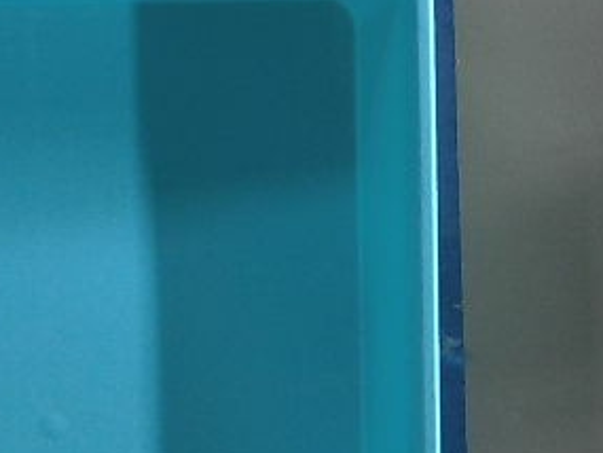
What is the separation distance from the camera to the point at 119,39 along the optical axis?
13.51 inches

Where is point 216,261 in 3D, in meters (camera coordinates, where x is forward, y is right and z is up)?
(0.354, -0.030, -0.012)

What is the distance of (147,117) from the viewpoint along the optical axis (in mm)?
347

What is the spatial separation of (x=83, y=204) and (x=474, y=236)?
0.141 meters

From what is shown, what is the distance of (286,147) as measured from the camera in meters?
0.350

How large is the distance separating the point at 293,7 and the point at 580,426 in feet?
0.604

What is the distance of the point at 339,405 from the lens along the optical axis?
1.191 ft

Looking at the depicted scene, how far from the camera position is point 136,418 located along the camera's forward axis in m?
0.360

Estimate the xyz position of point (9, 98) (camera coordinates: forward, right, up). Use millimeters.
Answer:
(344, -103, 45)

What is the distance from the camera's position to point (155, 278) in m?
0.354

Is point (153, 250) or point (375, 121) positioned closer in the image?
point (375, 121)

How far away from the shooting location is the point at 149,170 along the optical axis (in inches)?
13.75

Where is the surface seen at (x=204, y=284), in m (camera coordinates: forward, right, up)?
(0.355, -0.035, -0.021)

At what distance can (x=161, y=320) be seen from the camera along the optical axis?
356 millimetres

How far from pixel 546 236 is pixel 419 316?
4.38 inches

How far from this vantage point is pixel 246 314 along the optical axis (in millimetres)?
357

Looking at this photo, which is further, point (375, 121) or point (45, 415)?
point (45, 415)

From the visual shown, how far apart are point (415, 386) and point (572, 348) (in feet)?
0.374

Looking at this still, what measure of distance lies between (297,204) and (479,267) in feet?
0.229

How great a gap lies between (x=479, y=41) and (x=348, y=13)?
0.158 ft
